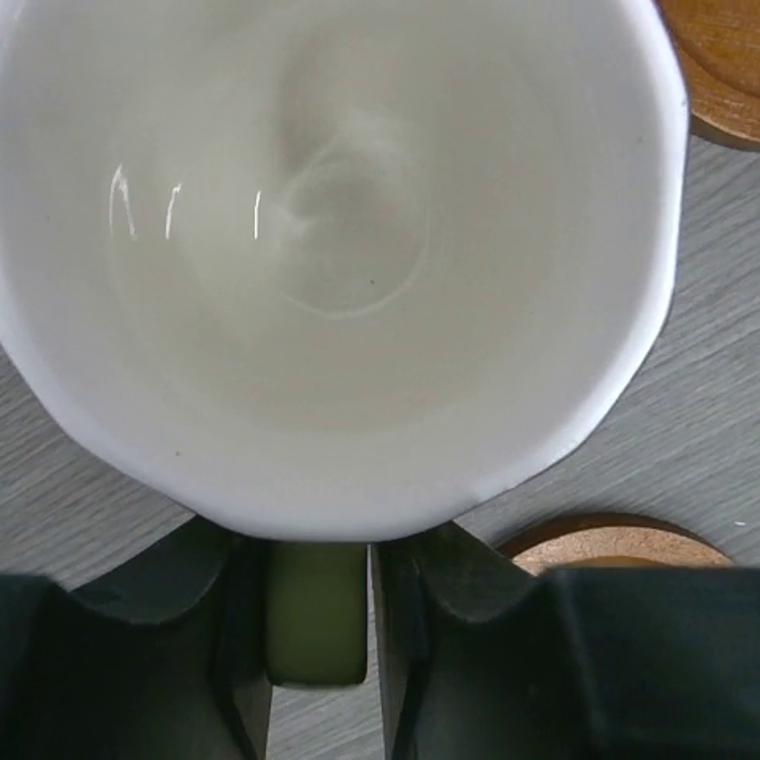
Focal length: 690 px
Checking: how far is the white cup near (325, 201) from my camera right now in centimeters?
The white cup near (325, 201) sits about 11 centimeters away.

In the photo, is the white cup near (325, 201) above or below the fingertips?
In the photo, the white cup near (325, 201) is above the fingertips.

